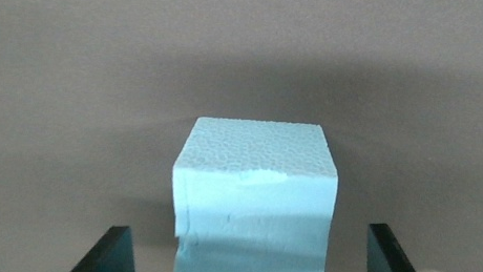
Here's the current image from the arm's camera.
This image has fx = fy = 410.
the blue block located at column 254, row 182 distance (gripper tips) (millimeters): 50
